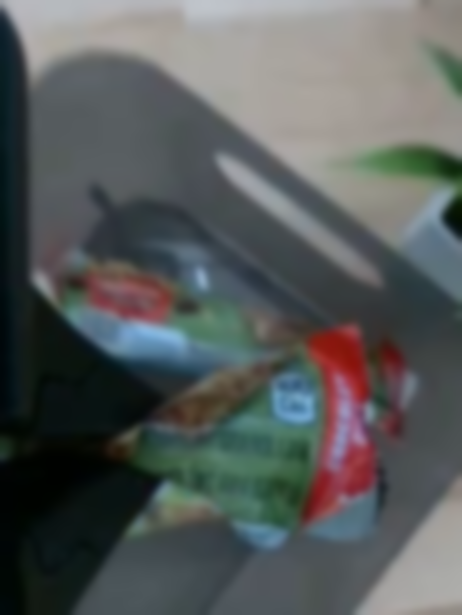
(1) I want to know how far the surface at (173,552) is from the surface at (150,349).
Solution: 0.084m.
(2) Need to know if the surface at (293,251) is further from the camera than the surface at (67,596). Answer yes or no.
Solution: Yes.
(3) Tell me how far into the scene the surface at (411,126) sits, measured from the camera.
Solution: 0.225m.
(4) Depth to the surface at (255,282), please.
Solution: 0.217m.
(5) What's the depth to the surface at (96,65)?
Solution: 0.221m.
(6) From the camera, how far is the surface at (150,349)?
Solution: 0.178m.
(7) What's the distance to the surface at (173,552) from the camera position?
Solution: 0.207m.
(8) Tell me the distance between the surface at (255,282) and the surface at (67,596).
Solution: 0.163m.
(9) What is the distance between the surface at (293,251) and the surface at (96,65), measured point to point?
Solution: 0.098m.
